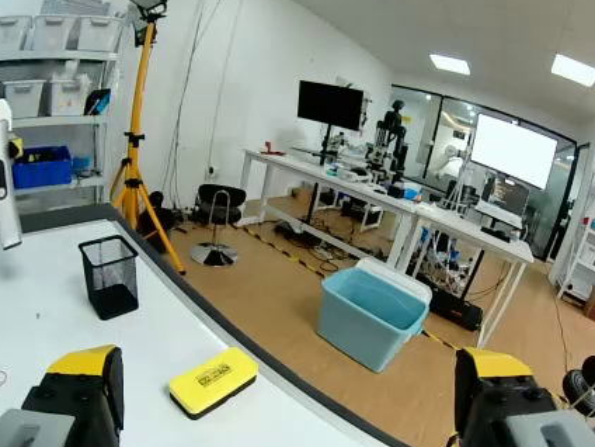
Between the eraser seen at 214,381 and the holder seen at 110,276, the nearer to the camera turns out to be the eraser.
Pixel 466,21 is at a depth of 2338 millimetres.
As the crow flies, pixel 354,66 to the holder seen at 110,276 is 4957 millimetres.
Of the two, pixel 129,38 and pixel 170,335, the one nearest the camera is pixel 170,335.
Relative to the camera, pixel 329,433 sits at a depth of 278 millimetres.
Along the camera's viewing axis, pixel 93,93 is 1521 millimetres out.
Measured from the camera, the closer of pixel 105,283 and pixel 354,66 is pixel 105,283.
